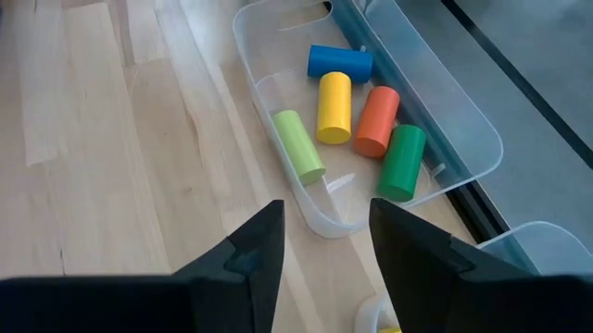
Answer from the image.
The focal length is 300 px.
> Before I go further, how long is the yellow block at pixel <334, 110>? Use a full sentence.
Physically, the yellow block at pixel <334, 110> is about 68 millimetres in length.
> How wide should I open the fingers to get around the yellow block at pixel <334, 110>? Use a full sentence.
The true width of the yellow block at pixel <334, 110> is 29 millimetres.
